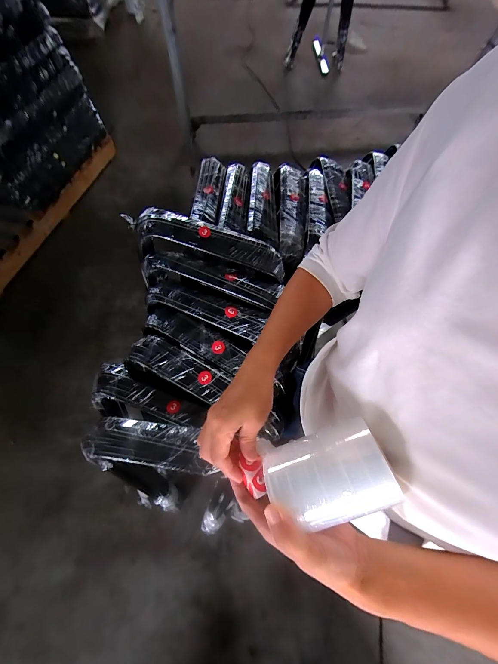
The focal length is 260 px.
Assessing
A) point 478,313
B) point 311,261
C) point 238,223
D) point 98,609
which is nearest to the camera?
point 478,313

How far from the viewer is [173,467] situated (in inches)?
16.17

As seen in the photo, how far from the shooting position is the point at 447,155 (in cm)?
16.8

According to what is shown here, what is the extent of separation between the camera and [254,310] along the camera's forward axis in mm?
531

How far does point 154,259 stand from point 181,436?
0.36 meters

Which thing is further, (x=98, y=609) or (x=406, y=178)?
(x=98, y=609)

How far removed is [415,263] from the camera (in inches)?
7.23

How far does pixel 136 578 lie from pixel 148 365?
1.07m

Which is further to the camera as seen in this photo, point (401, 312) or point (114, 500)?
point (114, 500)

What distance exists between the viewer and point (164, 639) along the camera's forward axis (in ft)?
3.06

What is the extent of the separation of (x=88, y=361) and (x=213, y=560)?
3.259 ft

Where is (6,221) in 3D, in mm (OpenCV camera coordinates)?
(-1355, -619, 1469)

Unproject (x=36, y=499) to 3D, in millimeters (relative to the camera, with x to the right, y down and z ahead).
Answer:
(-919, 725, 1135)

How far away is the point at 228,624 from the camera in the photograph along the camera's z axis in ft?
3.15

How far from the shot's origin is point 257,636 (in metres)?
0.96

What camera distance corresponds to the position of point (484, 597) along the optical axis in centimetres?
21.6

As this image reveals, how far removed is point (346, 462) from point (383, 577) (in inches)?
4.18

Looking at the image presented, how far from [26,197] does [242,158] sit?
1.36 metres

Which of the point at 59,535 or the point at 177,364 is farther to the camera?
the point at 59,535

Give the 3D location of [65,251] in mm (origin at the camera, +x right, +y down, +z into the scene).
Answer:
(-1138, -500, 1631)

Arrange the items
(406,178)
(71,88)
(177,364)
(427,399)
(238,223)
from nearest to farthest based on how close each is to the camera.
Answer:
1. (427,399)
2. (406,178)
3. (177,364)
4. (238,223)
5. (71,88)

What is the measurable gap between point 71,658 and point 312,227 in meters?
1.61

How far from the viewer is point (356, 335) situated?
0.24 m
